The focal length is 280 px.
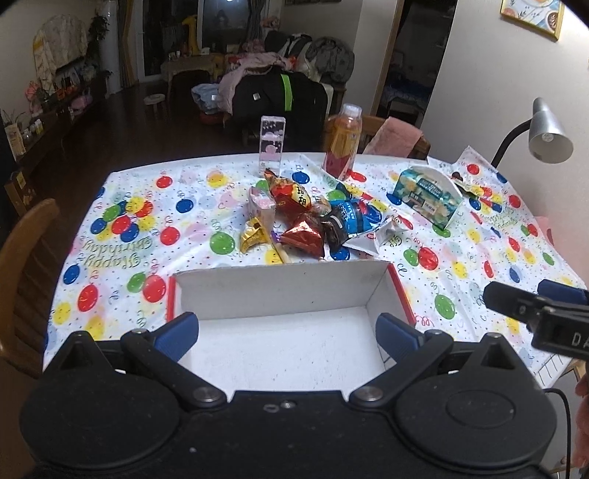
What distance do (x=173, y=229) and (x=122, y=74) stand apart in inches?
185.26

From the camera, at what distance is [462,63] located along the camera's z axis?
84.3 cm

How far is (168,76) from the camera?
104.08 inches

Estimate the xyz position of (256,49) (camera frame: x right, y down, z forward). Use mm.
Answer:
(-497, -3070, 3345)

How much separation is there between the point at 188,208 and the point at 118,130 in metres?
2.624

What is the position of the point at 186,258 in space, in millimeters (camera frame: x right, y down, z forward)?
(-176, 13, 445)

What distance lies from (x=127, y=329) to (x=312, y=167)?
541 millimetres

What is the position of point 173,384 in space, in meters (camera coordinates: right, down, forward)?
(-0.031, 0.036, 0.062)

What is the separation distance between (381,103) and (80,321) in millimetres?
3707

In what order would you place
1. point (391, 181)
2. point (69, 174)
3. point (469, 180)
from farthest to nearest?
point (69, 174)
point (469, 180)
point (391, 181)

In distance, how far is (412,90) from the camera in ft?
10.145

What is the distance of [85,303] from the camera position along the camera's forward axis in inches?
13.97

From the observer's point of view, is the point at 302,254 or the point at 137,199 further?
the point at 137,199

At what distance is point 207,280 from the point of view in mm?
316

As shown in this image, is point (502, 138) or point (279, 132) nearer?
point (279, 132)

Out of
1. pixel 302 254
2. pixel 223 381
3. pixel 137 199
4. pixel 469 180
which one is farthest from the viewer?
pixel 469 180

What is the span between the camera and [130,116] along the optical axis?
8.261 ft

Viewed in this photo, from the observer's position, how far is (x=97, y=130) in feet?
7.505

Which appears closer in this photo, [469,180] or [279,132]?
[279,132]

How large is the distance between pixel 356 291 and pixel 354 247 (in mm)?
123

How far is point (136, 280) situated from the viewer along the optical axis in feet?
1.313

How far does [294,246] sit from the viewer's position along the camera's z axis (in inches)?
19.40

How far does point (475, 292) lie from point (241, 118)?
72.10 inches
